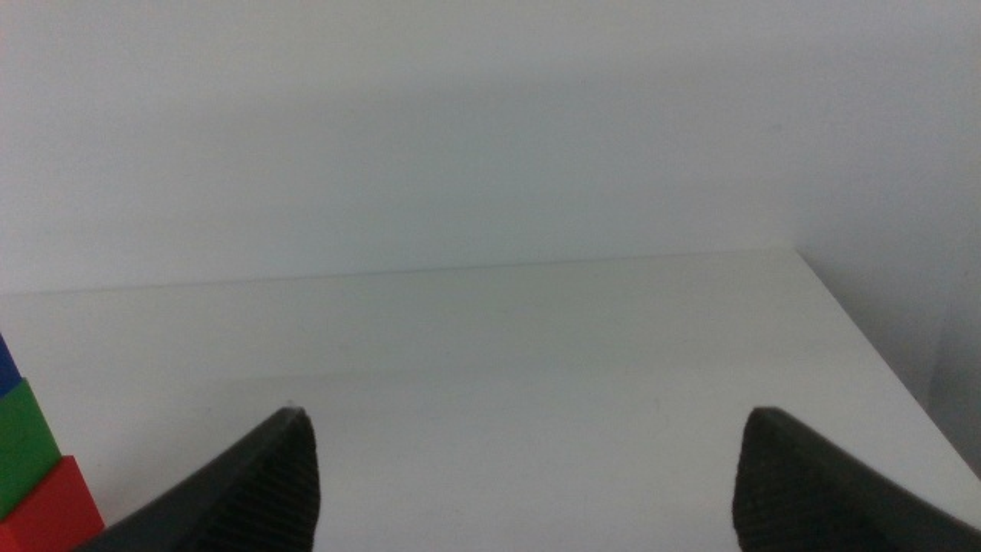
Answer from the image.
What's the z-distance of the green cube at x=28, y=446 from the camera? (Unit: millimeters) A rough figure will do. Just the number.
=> 342
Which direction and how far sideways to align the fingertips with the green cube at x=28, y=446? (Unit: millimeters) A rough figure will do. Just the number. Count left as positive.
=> 235
